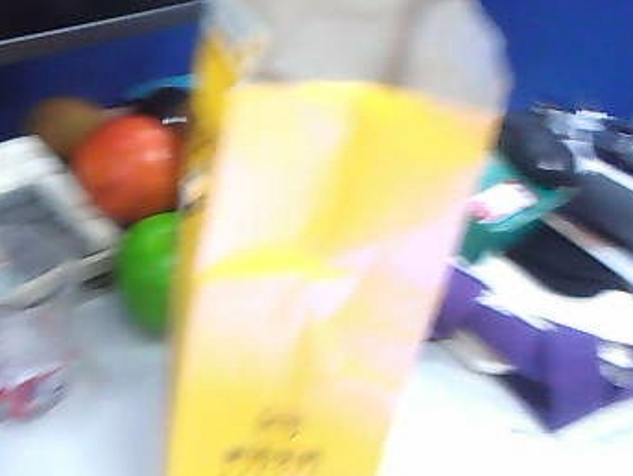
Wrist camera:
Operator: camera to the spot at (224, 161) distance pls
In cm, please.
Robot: 27.9 centimetres
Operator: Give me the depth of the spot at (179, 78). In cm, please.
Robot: 72.3 centimetres
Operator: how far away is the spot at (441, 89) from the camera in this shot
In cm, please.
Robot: 29.2 centimetres
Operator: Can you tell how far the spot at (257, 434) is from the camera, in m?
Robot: 0.366 metres
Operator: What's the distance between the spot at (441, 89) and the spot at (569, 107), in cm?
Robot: 52.7 centimetres
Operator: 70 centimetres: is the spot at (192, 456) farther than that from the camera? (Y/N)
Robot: N
